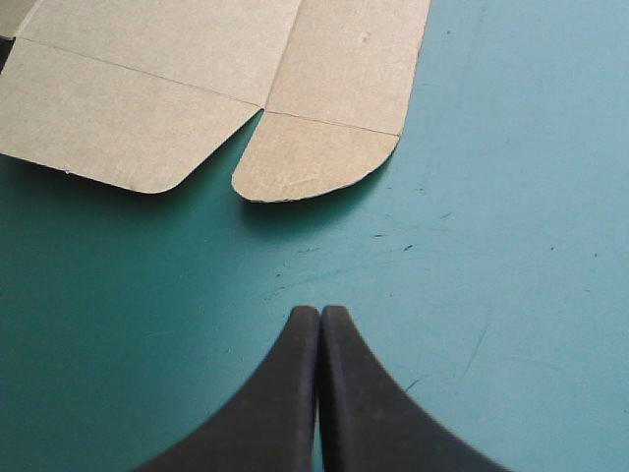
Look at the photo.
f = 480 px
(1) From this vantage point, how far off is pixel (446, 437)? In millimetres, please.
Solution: Roughly 68 millimetres
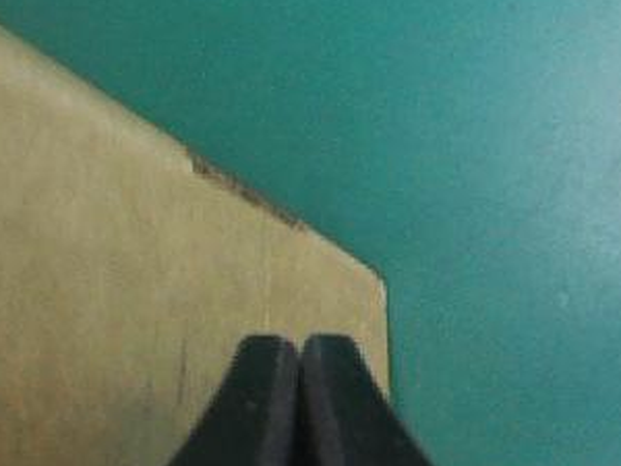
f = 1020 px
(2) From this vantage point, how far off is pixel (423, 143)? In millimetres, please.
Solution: Roughly 265 millimetres
